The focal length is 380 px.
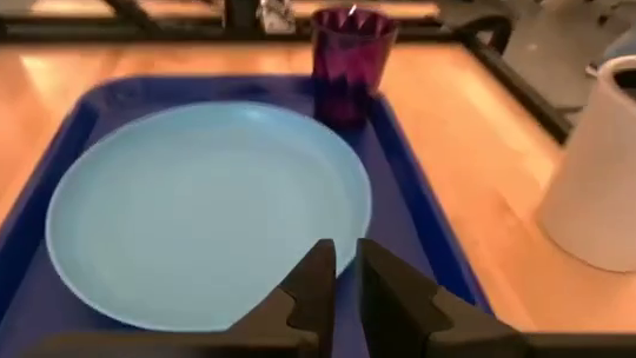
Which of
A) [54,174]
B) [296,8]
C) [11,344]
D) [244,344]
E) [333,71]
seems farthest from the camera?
[296,8]

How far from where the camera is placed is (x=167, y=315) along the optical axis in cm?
24.9

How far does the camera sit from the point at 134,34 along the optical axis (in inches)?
21.72

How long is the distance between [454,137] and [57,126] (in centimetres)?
44.5

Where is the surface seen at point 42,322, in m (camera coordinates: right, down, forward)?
(-0.186, 0.097, 0.246)

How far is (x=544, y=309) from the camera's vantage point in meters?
0.286

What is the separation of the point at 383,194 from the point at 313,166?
7.2 cm

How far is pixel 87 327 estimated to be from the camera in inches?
9.67

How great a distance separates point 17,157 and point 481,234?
0.449 m

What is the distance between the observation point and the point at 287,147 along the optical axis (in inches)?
14.61

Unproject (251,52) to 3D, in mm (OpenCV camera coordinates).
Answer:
(-99, -187, 561)

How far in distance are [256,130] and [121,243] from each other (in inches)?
6.35

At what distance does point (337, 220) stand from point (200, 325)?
0.134 metres

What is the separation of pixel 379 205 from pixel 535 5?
442.6 centimetres

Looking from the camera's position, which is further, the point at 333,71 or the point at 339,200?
the point at 333,71

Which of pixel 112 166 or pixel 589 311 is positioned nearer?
pixel 589 311

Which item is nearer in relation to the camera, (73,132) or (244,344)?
(244,344)

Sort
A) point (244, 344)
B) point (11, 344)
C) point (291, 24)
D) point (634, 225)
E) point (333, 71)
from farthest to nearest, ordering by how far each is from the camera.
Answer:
point (291, 24)
point (333, 71)
point (634, 225)
point (11, 344)
point (244, 344)

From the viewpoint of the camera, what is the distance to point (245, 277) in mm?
280

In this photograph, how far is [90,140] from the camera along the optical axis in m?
0.379

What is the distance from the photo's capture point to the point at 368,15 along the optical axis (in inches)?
16.08

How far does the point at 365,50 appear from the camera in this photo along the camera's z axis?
1.233 ft

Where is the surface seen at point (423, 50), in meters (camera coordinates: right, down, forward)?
(0.171, -0.209, 0.623)
